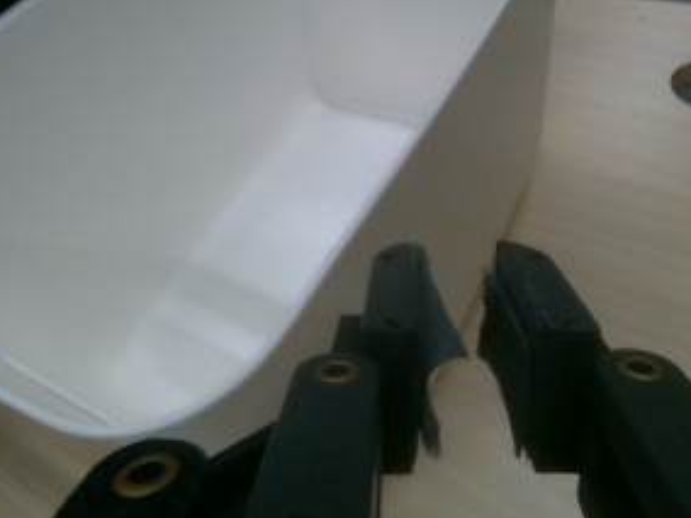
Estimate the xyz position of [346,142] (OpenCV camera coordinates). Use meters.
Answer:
(0.002, -0.075, 0.339)

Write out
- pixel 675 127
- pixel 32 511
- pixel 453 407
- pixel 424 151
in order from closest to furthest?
1. pixel 424 151
2. pixel 453 407
3. pixel 32 511
4. pixel 675 127

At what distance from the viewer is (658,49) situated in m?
0.325

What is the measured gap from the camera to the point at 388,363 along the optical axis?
7.4 cm

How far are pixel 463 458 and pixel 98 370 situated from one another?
0.186 meters

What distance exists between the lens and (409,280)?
3.46 inches

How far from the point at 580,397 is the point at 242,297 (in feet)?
0.781

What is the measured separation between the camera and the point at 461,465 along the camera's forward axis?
22.3 cm

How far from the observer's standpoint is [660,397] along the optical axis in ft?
0.198

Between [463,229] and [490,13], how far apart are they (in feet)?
0.455

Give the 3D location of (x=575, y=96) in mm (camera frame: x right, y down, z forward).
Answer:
(147, -104, 321)

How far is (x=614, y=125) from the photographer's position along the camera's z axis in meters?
0.301

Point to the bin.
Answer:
(137, 203)

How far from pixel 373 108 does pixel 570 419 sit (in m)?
0.297

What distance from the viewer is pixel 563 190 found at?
0.285m

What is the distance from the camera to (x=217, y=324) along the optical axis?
28.9 centimetres

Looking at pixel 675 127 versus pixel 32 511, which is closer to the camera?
pixel 32 511

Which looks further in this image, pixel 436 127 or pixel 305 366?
pixel 436 127
